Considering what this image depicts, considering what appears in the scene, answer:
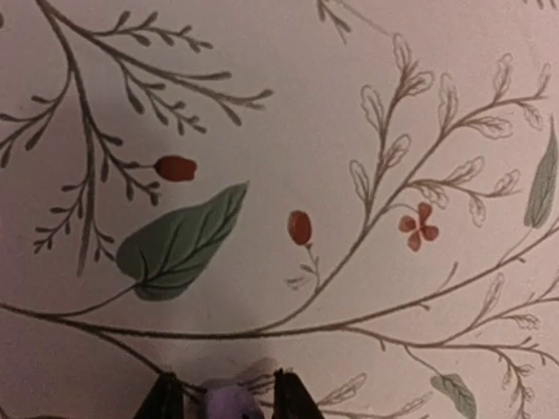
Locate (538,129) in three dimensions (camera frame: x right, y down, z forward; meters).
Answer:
(0.081, -0.022, 0.120)

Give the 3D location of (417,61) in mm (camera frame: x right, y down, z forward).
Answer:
(35, -36, 104)

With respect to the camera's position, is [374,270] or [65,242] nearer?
[65,242]

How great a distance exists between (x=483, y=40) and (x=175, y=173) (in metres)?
0.091

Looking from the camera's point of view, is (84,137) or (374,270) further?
(374,270)

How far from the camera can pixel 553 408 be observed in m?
0.146

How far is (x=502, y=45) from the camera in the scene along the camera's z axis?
112 mm

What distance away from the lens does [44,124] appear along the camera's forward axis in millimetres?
81

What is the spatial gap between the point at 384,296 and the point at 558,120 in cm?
8.1

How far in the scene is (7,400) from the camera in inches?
3.38

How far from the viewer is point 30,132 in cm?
8.0

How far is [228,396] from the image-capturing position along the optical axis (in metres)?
0.099

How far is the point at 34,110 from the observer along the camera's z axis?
0.079 metres

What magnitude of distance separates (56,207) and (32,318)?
26mm

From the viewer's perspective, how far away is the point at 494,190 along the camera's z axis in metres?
0.117

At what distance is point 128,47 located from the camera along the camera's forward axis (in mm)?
83

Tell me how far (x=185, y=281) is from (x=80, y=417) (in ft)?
0.145

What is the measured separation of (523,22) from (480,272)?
0.076 m

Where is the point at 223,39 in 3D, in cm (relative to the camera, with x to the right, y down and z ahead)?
(-1.2, -3.6, 8.9)

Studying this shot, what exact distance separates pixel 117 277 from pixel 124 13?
0.186ft
